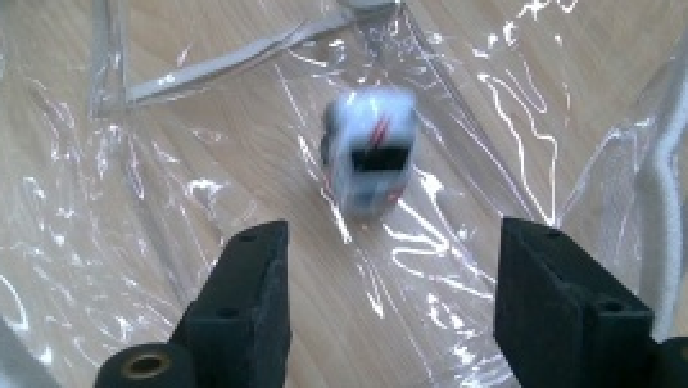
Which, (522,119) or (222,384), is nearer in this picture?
(222,384)

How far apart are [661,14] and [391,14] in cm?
19.0

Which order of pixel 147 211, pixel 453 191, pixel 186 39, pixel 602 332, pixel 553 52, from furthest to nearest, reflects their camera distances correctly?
pixel 553 52, pixel 186 39, pixel 453 191, pixel 147 211, pixel 602 332

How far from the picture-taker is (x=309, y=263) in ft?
0.935

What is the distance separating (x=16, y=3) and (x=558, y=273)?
36.0cm

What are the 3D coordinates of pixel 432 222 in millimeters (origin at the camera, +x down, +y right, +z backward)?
(16, 48, -302)

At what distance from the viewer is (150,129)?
0.305 m

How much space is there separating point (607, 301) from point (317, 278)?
21.7 centimetres

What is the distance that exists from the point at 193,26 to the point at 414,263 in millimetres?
192

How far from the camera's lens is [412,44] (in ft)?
1.144

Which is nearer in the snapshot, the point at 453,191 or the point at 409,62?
the point at 453,191

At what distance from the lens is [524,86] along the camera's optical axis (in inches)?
13.68

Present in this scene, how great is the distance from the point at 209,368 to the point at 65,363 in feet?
0.731

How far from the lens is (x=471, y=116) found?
13.10 inches

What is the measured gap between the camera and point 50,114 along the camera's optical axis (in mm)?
309

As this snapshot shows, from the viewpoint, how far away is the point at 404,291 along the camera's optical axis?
0.933 feet

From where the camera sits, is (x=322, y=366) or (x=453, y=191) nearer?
(x=322, y=366)

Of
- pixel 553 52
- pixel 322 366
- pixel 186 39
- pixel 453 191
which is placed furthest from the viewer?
pixel 553 52

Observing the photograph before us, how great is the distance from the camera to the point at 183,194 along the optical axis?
0.292 m

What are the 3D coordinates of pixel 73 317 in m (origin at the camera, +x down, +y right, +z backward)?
(0.059, -0.130, -0.265)

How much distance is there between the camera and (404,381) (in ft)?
0.874

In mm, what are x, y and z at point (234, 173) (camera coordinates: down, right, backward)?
(-11, -58, -300)

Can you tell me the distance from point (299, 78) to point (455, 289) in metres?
0.148
